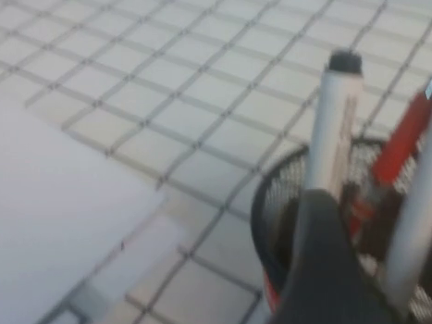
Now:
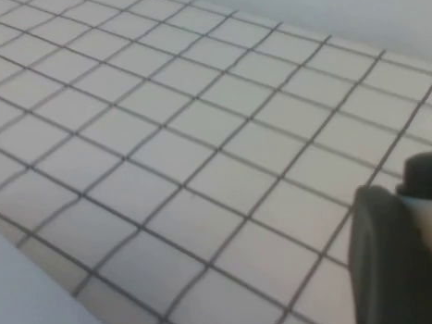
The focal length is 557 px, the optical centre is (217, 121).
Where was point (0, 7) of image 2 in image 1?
out of view
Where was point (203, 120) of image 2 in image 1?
[192, 49]
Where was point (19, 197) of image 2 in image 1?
[49, 108]
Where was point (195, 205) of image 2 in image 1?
[187, 108]
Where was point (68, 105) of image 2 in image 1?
[80, 41]
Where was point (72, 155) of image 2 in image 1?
[87, 78]
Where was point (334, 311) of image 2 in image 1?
hidden
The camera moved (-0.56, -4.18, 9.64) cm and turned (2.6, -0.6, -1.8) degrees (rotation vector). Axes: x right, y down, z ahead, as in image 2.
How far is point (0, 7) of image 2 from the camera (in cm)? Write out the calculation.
Same point in image 1: out of view, so can't triangulate
Depth by eye ~ 56.7 cm
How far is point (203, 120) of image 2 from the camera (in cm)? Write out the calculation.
Same point in image 1: (192, 49)
Lens distortion: small
Corrected for the turn = (192, 49) rotated by (-2.6, 0.6, 1.8) degrees = (200, 74)
Disparity in y = 74 - 120 = -46 px
Pixels from centre = 74 - 121 = -47 px
Depth = (focal length * move down - pixels from centre * move ahead) / disparity = (557 * (-4.18) - (-47) * 9.64) / (-46) = (-2328.26 - (-453.08)) / (-46) = -1875.18 / (-46) = 40.8 cm
